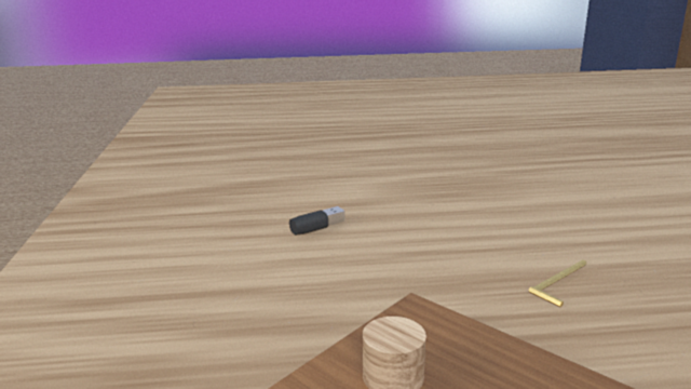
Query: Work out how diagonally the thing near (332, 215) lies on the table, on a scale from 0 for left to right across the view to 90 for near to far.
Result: around 32 deg
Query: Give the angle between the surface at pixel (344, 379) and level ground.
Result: around 0 deg
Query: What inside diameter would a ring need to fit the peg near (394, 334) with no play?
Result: around 21 mm
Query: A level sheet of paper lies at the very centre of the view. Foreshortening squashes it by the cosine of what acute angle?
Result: around 68 deg
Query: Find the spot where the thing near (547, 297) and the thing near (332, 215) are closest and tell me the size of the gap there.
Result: around 118 mm
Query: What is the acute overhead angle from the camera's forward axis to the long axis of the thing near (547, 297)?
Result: around 52 deg
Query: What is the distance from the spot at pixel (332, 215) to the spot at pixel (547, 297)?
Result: around 130 mm
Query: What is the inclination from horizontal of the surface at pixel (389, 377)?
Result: around 90 deg
